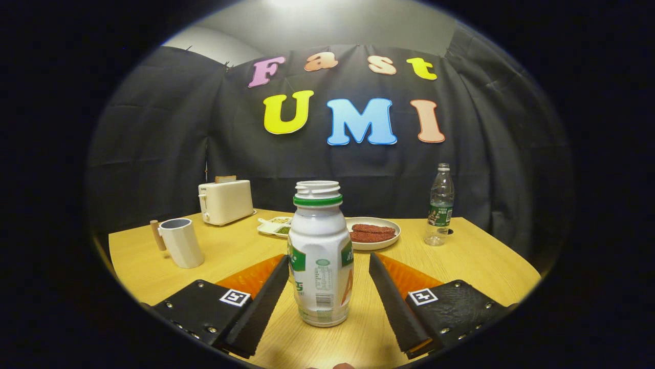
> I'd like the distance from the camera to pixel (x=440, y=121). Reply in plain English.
Pixel (x=440, y=121) lies at roughly 66 cm from the camera.
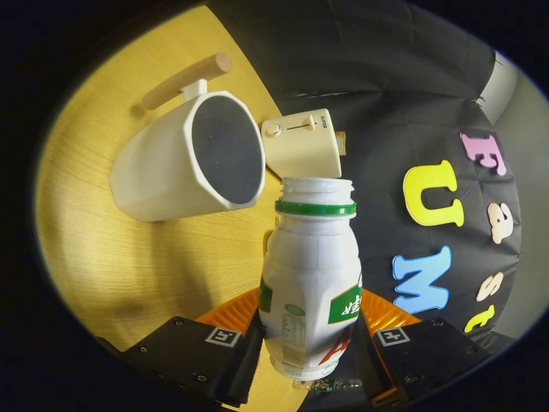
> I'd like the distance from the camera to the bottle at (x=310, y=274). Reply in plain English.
The bottle at (x=310, y=274) lies at roughly 8 cm from the camera.
